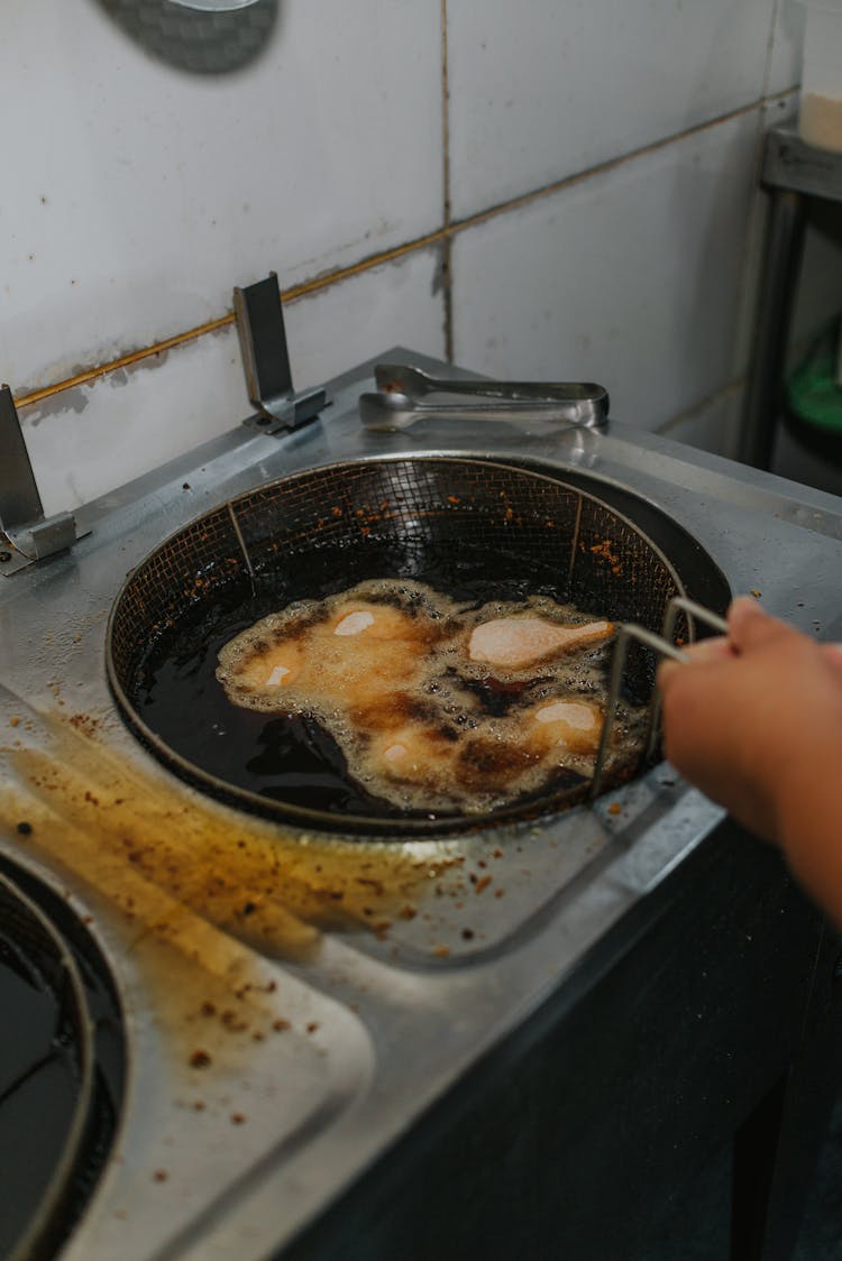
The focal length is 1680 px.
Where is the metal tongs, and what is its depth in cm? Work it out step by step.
Location: (476, 401)
Opposite edges: (360, 396), (607, 404)
Apparent span = √((607 − 360)² + (404 − 396)²) = 247 px
Physical span ≈ 19.8 cm
Depth = focal length × physical span ÷ apparent span = 1680 × 19.8 ÷ 247 = 134.7 cm
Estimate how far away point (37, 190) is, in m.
1.16
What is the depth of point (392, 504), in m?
1.32
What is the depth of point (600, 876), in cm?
96.7
